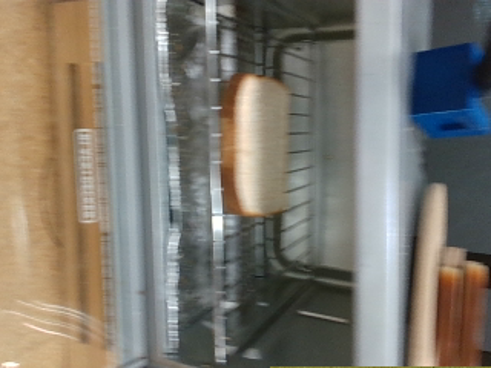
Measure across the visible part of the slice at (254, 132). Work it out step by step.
True size ≈ 9.8 cm
Opposite edges: (253, 215), (256, 76)
Apparent size = √((256 - 253)² + (215 - 76)²) = 139 px
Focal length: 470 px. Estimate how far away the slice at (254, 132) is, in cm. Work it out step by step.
Depth = focal length × true size / apparent size = 470 × 9.8 / 139 = 33.1 cm
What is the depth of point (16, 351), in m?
0.334
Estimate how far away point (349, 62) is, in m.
0.493
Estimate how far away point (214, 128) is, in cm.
30.9
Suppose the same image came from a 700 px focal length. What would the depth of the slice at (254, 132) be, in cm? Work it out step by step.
Depth = focal length × true size / apparent size = 700 × 9.8 / 139 = 49.4 cm
